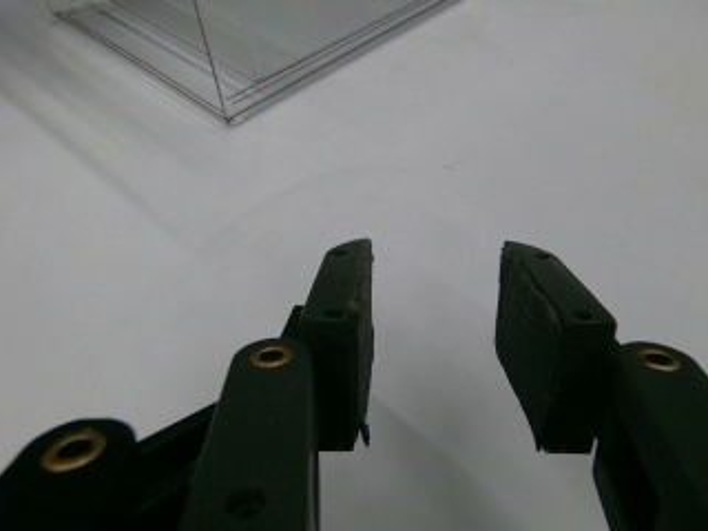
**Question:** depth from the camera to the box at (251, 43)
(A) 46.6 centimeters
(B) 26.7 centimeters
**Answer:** (B)

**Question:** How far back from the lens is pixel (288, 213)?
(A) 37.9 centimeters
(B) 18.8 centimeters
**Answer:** (B)

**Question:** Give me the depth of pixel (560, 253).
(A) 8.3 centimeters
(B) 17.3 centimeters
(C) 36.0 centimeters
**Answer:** (B)

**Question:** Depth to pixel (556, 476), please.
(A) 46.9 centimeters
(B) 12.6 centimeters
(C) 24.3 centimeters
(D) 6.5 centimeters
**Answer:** (B)

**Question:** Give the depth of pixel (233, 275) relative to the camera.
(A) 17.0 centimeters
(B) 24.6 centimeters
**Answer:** (A)

